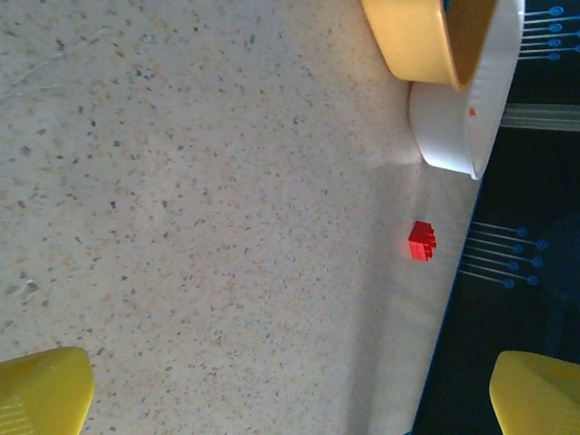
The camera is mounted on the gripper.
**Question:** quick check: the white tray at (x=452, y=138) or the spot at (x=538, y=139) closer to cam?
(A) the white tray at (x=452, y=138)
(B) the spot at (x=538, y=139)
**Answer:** A

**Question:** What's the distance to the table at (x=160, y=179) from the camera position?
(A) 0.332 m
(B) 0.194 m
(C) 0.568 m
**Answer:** B

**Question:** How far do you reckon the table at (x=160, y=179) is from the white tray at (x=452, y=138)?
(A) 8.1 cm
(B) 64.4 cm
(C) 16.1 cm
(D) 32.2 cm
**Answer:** D

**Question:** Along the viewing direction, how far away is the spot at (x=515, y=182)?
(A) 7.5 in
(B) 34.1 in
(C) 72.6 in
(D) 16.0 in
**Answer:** B

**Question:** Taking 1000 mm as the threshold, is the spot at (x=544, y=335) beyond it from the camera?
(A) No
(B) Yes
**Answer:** A

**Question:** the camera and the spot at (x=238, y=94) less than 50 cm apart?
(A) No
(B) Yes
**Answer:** B

